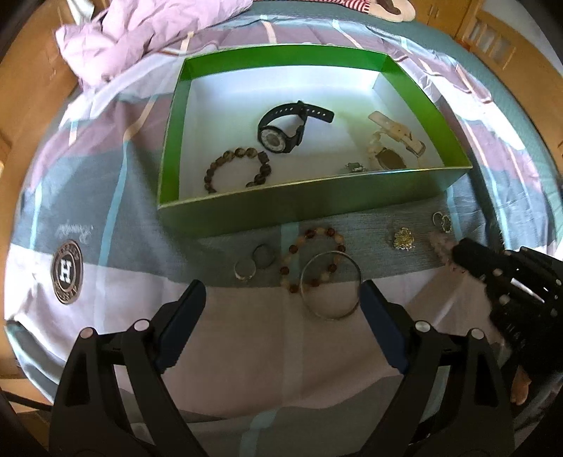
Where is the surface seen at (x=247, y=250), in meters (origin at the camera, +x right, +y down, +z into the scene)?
(-0.029, 0.024, 0.186)

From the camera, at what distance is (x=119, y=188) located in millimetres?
202

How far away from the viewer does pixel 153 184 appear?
7.98 inches

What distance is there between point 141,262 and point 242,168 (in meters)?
0.140

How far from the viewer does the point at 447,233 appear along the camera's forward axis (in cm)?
19.9

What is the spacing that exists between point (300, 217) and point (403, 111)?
0.212m

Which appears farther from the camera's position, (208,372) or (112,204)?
(112,204)

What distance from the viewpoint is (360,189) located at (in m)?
0.153

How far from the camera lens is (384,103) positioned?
0.263 metres

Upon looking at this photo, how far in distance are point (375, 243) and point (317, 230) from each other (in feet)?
0.195

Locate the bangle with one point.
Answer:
[331, 284]

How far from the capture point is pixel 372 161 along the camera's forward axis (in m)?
0.213

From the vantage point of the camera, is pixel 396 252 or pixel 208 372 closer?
pixel 208 372

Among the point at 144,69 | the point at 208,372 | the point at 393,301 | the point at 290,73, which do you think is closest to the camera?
the point at 208,372

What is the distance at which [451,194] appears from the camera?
21.6 centimetres

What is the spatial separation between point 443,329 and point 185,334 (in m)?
0.240

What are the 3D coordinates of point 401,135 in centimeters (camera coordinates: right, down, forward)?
(11.3, -8.3, 16.9)

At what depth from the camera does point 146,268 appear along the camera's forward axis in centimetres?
17.4
